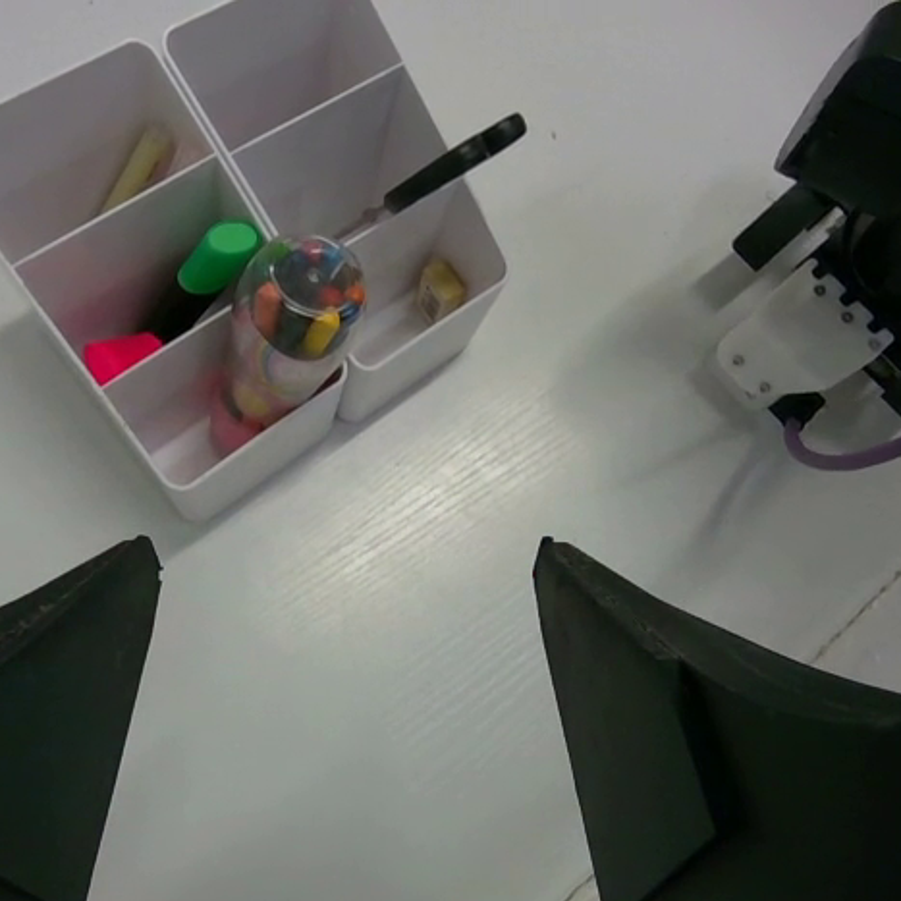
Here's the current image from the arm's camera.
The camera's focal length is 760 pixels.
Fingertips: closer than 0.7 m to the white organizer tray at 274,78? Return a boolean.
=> true
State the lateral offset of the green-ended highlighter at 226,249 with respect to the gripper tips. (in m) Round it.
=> left: 0.05 m
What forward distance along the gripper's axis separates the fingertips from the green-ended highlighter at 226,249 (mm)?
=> around 181 mm
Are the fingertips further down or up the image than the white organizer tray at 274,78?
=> down
